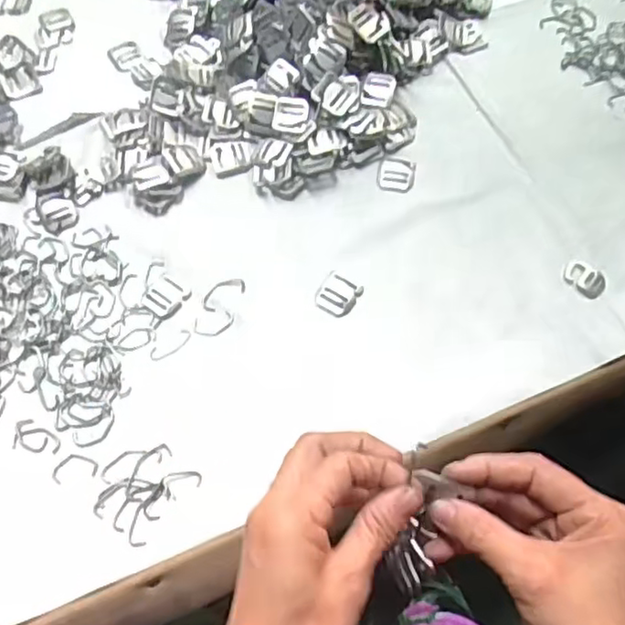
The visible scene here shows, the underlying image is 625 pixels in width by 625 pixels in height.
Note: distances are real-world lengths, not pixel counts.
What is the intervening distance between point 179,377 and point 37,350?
115mm

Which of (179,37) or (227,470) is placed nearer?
(227,470)

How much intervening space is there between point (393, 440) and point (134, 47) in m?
0.469

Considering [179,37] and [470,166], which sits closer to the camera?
[470,166]

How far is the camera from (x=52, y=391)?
482 mm

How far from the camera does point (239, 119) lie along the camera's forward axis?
23.06 inches

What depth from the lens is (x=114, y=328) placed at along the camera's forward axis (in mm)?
505

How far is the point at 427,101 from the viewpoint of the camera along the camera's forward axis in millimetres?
602

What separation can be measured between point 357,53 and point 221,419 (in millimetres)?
358

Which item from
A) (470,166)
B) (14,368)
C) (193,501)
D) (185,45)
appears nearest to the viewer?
(193,501)

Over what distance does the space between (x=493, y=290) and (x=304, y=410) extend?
0.178 metres

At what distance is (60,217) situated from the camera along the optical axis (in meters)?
0.553

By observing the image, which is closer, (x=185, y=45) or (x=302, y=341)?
(x=302, y=341)

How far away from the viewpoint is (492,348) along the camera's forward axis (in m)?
0.488

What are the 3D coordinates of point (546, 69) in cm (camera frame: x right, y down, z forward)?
(22.5, -23.3, 61.6)

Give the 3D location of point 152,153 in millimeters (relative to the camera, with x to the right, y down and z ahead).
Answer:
(-144, -143, 575)

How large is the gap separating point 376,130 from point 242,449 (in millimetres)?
295

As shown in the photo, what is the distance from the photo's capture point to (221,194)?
0.566 meters

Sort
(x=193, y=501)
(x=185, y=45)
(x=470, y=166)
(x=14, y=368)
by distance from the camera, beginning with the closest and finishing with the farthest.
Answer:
(x=193, y=501)
(x=14, y=368)
(x=470, y=166)
(x=185, y=45)

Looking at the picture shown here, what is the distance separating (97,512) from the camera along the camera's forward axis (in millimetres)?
441

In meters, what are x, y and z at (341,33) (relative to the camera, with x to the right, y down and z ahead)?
(0.026, -0.251, 0.577)

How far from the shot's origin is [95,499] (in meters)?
0.446

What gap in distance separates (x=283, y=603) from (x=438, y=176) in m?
0.397
